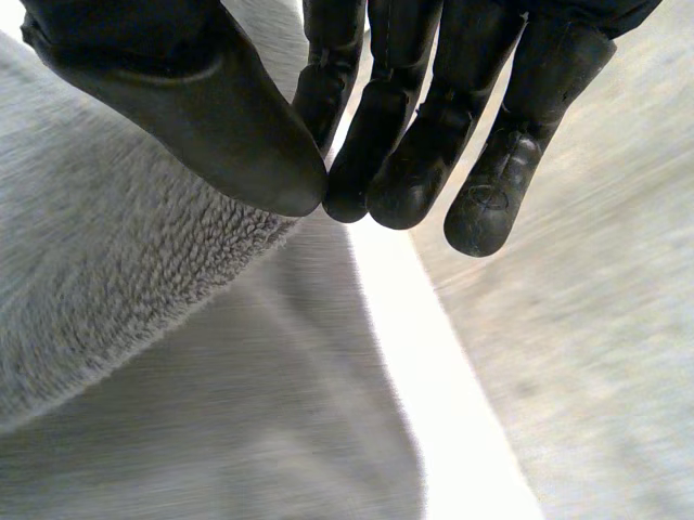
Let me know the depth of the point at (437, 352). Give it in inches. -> 24.5 in.
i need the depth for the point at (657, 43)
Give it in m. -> 0.634 m.
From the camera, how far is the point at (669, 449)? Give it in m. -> 0.552 m.
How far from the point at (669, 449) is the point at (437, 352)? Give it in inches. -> 12.5 in.
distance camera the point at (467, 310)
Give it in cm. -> 72.2 cm.
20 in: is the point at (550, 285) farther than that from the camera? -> Yes.
